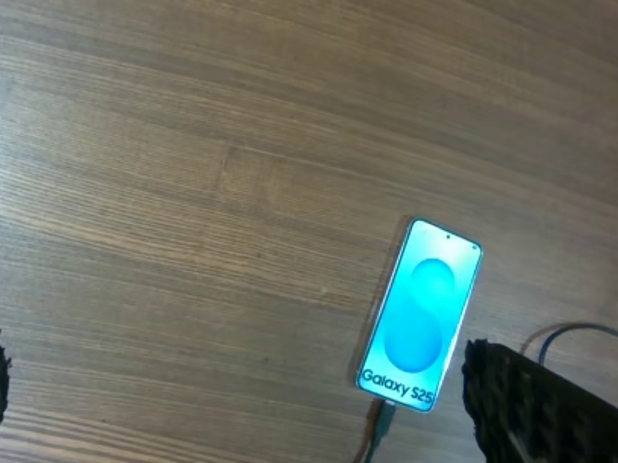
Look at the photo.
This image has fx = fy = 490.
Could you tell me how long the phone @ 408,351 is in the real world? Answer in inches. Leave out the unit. 5.7
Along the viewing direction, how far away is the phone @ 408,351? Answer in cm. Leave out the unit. 39.5
